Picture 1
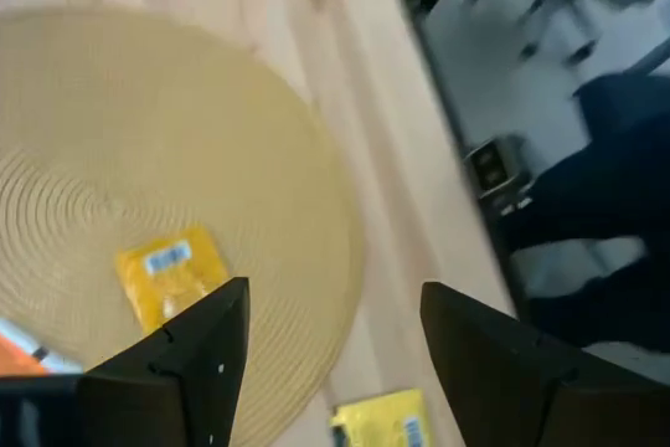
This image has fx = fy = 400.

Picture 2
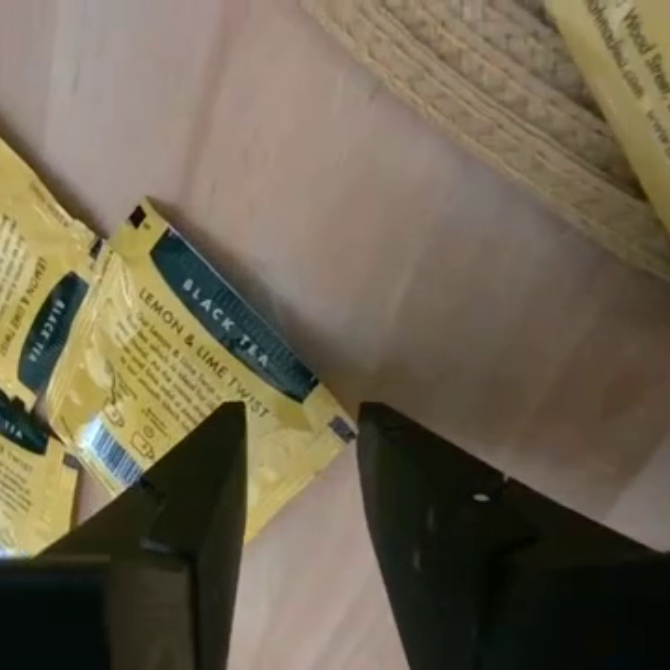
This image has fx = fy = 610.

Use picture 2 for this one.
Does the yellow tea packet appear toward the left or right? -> left
